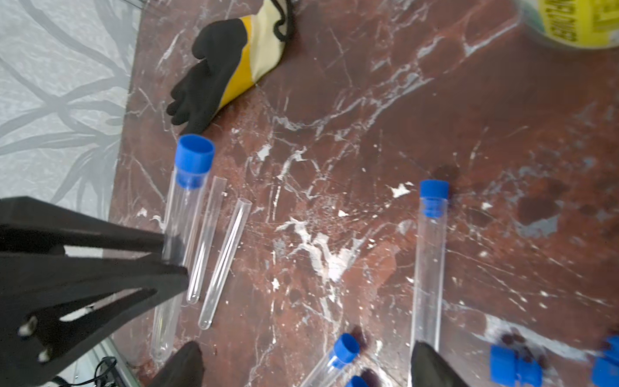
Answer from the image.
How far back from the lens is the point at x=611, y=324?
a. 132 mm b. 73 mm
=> a. 132 mm
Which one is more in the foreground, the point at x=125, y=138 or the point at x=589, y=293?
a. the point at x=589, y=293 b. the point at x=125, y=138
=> a. the point at x=589, y=293
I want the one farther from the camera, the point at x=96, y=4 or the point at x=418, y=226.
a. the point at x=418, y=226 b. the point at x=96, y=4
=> b. the point at x=96, y=4
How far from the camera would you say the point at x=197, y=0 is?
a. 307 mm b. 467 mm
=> b. 467 mm
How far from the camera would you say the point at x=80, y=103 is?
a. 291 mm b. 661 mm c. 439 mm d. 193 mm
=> b. 661 mm
